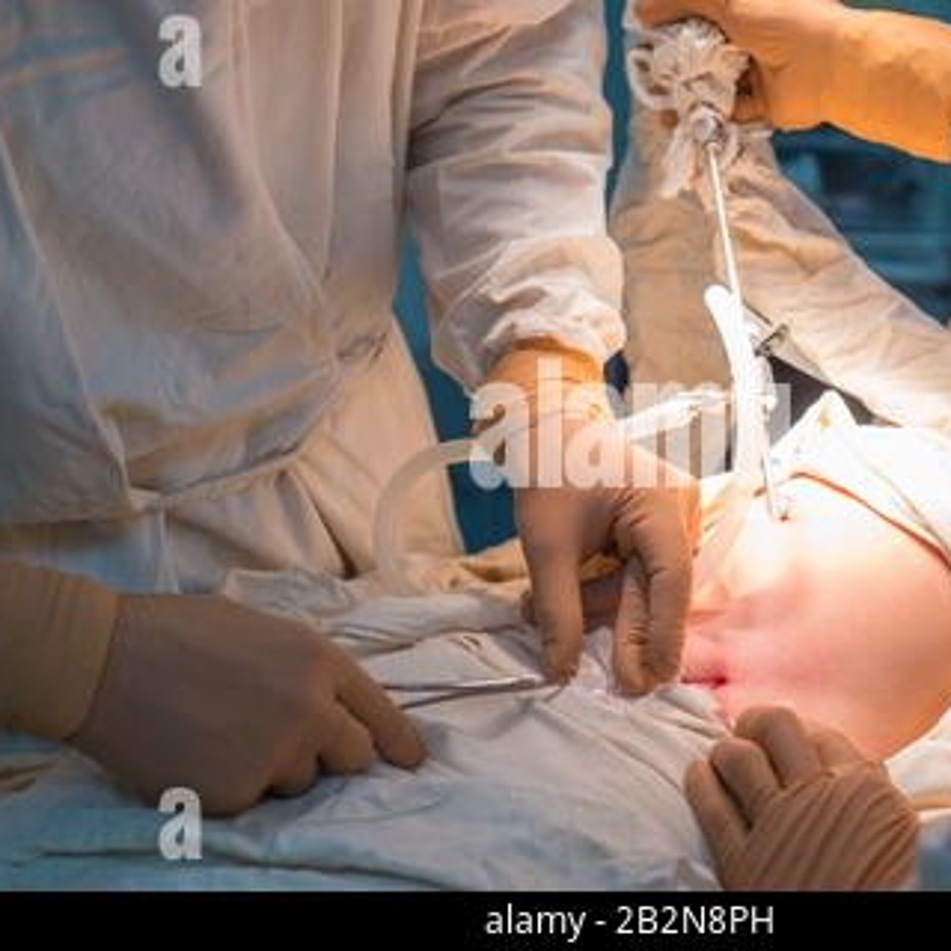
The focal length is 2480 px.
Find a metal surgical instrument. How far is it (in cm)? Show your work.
Position in the image: (462, 690)
Edge pixels: (387, 690), (557, 685)
Size in pixels = sqrt((557 - 387)**2 + (690 - 685)**2) = 170 px
True size ~ 9.1 cm
Distance from the camera = focal length * true size / size in pixels = 2480 * 9.1 / 170 = 132.8 cm
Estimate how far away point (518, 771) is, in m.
1.255
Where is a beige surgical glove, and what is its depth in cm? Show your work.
Position in the image: (595, 518)
Edge pixels: (536, 343), (652, 687)
Size in pixels = sqrt((652 - 536)**2 + (687 - 343)**2) = 363 px
True size ~ 20.8 cm
Distance from the camera = focal length * true size / size in pixels = 2480 * 20.8 / 363 = 142.1 cm
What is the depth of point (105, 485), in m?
1.303
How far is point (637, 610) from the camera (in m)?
1.388
